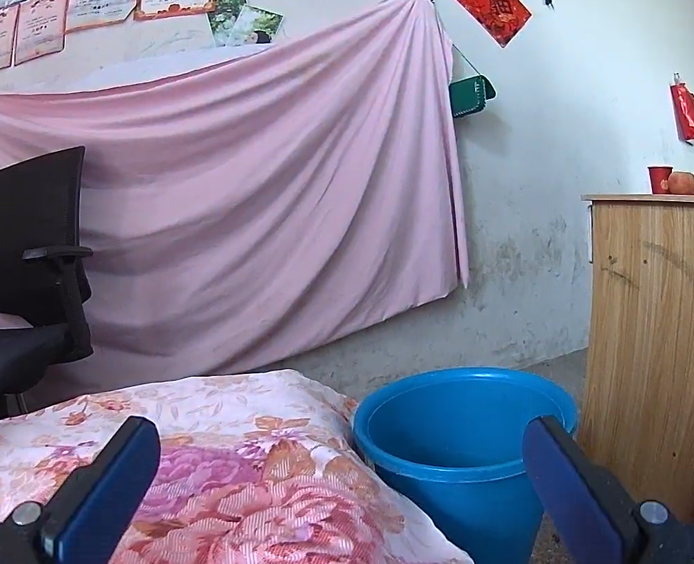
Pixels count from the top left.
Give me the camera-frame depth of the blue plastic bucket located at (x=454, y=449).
57.7 cm
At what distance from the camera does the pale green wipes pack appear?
not in frame
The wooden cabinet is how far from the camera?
66.1 cm
